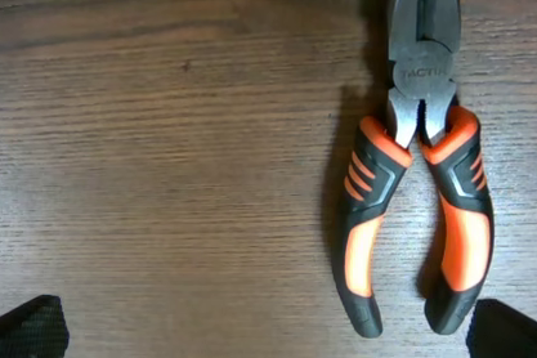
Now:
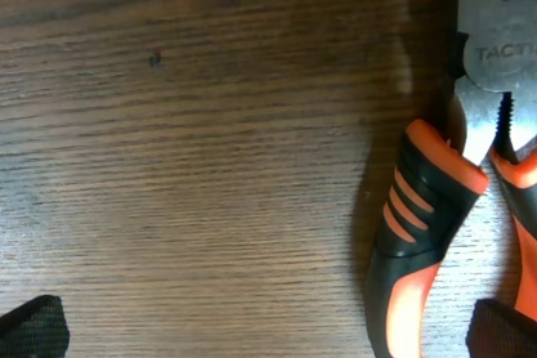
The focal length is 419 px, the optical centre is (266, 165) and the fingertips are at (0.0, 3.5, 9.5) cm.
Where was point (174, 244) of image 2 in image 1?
[191, 203]
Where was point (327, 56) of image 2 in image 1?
[307, 69]
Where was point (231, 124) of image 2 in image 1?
[238, 114]
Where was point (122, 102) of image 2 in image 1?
[163, 96]
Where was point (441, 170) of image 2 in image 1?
[380, 150]
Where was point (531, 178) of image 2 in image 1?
[439, 157]
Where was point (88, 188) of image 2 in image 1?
[130, 159]
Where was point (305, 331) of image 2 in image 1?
[287, 277]
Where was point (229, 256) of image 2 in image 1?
[232, 215]
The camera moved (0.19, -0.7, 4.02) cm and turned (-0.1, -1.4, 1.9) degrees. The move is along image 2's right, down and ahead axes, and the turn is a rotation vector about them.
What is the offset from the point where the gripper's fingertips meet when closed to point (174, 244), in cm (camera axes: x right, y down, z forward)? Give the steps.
In image 1: (191, 203)
Lens distortion: small
Corrected for the turn = (191, 203) rotated by (0.1, 1.4, -1.9) degrees = (203, 204)
Disparity in y = 204 - 244 = -40 px
Pixels from centre = 204 - 165 = 39 px
Depth = (focal length · move down - pixels from centre · move ahead) / disparity = (419 · (-0.7) - 39 · 4.02) / (-40) = (-293.3 - 156.78) / (-40) = -450.08 / (-40) = 11.3 cm
Right of the camera = (x - centre x) · depth / focal length = (174 - 266) · 11.3 / 419 = -2.5 cm
Down from the camera = (y - centre y) · depth / focal length = (244 - 165) · 11.3 / 419 = 2.1 cm
From the fingertips = (right, down, depth) - fingertips = (-2.5, 2.1, 11.3) - (0.0, 3.5, 9.5) = (-2.5, -1.4, 1.8) cm
Would the fingertips close on that exact spot? no
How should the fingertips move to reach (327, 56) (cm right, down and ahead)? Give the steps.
In image 1: (307, 69)
Lens distortion: small
Corrected for the turn = (307, 69) rotated by (0.1, 1.4, -1.9) degrees = (314, 66)
Disparity in x = 314 - 327 = -13 px
Pixels from centre = 314 - 266 = 48 px
Depth = (focal length · move right - pixels from centre · move ahead) / disparity = (419 · 0.19 - 48 · 4.02) / (-13) = (79.61 - 192.96) / (-13) = -113.35 / (-13) = 8.7 cm
Right of the camera = (x - centre x) · depth / focal length = (327 - 266) · 8.7 / 419 = 1.3 cm
Down from the camera = (y - centre y) · depth / focal length = (56 - 165) · 8.7 / 419 = -2.3 cm
From the fingertips = (right, down, depth) - fingertips = (1.3, -2.3, 8.7) - (0.0, 3.5, 9.5) = (1.3, -5.8, -0.8) cm
Would the fingertips close on that exact spot? no
